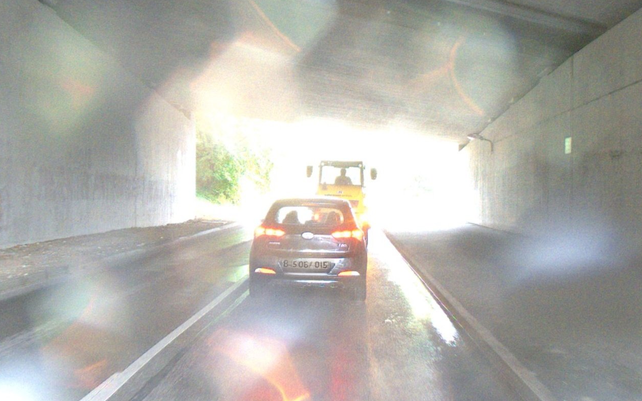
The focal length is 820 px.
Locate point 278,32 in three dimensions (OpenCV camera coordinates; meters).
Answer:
(-1.24, -4.65, 23.75)

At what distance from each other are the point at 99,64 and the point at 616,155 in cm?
1497

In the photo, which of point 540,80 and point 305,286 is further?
point 540,80

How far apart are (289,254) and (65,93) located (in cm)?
1281

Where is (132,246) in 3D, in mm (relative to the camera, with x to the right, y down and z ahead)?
(-4833, 1126, 21106)

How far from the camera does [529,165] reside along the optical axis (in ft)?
95.8

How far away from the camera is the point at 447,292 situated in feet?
40.1

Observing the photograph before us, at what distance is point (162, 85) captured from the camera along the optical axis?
3260cm

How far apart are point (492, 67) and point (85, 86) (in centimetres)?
1316

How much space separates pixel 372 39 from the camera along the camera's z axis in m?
24.3

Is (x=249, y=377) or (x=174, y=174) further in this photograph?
(x=174, y=174)

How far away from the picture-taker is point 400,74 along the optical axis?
1151 inches

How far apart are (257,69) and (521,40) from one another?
940 cm

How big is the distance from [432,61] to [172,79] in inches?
407

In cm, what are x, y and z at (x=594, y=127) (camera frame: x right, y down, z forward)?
(719, -182, 2149)

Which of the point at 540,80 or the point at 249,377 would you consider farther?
the point at 540,80

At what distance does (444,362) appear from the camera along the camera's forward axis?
7.71 meters

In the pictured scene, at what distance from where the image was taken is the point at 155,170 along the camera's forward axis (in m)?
32.1

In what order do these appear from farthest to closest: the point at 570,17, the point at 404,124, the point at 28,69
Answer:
the point at 404,124
the point at 570,17
the point at 28,69

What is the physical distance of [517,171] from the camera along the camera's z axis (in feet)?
103

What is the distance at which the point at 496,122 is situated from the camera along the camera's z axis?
118ft

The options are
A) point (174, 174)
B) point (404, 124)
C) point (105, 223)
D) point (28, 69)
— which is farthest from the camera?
point (404, 124)

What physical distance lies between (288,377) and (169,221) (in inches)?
951
